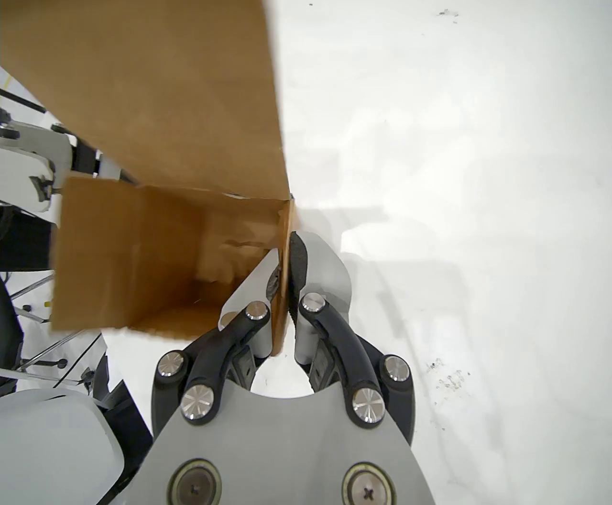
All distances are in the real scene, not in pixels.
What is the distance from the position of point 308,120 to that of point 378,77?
0.206ft

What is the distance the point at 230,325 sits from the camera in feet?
0.275

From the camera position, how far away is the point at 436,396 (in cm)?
14.8

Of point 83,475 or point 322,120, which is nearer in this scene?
point 322,120

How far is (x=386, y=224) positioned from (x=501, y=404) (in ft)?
0.452

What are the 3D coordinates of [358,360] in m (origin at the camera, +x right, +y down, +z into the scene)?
(0.020, 0.033, 0.068)

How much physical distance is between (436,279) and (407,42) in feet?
0.584

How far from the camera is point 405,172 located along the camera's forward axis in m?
0.160

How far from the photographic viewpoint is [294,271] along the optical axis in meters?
0.109

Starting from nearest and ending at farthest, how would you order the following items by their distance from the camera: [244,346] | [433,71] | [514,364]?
[244,346], [514,364], [433,71]

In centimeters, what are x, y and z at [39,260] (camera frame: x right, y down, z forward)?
(-72.4, 2.6, 65.3)

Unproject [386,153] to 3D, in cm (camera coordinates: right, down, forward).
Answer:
(7.1, -7.1, 16.5)

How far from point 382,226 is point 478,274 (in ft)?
0.227

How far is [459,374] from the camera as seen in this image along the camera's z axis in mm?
144

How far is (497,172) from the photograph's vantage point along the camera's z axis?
0.140 meters

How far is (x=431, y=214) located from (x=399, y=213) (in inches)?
0.81

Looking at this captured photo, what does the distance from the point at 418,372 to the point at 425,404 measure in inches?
0.86

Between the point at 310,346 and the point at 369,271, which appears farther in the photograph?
the point at 369,271

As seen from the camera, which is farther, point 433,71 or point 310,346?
point 433,71

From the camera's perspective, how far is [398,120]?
0.532 feet

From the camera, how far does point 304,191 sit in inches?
7.31

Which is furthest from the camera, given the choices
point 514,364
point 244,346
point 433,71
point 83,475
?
point 83,475

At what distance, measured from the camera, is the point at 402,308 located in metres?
0.158
